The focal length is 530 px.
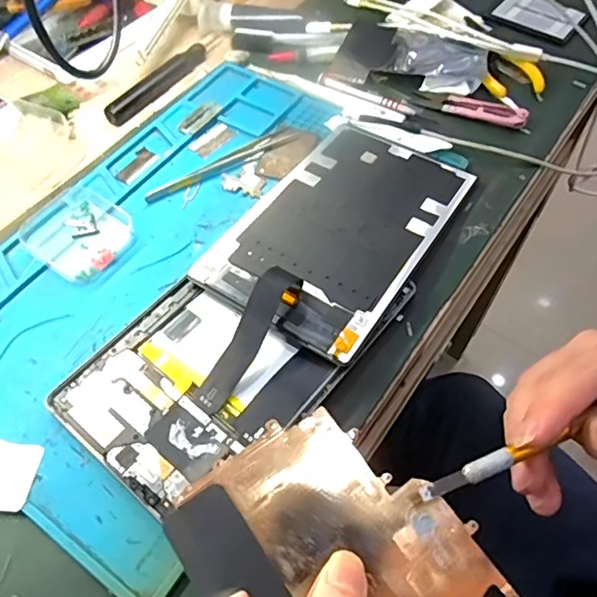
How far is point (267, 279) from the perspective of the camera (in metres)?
0.336

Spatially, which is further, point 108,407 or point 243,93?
point 243,93

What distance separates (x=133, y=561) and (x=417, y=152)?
345 millimetres

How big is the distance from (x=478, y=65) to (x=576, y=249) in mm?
1120

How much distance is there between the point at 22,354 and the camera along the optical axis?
1.099 feet

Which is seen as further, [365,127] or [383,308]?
[365,127]

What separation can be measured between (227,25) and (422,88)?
208mm

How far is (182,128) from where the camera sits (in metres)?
0.449

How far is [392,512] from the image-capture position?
0.736ft

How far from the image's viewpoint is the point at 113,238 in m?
0.383

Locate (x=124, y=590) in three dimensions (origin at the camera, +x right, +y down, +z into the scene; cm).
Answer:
(-8.6, 14.4, 26.1)

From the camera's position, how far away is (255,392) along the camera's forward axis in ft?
1.031

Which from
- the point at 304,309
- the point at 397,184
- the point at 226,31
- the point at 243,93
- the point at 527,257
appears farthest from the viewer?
the point at 527,257

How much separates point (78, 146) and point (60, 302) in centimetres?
16.5

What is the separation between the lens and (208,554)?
0.216 meters

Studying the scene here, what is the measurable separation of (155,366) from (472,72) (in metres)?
0.384

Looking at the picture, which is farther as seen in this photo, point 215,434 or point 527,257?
point 527,257

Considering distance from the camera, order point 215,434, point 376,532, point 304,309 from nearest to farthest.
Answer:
1. point 376,532
2. point 215,434
3. point 304,309

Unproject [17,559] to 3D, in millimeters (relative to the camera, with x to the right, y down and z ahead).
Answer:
(-145, 135, 273)

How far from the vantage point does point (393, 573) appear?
0.708 feet

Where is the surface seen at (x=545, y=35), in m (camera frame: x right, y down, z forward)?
(0.241, -0.257, 0.516)

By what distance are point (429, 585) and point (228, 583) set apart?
8.1cm

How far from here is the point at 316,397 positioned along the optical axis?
0.308 metres
